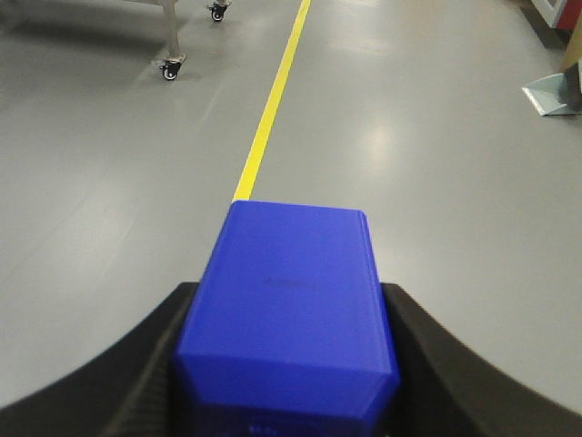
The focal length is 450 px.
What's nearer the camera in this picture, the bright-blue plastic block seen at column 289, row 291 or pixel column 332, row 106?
the bright-blue plastic block seen at column 289, row 291

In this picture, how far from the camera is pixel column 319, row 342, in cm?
9.4cm

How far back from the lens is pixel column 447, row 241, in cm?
154.1cm

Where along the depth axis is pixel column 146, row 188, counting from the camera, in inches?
63.8in

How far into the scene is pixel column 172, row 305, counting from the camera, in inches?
4.3in

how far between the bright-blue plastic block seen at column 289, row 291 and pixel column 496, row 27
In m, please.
3.357m

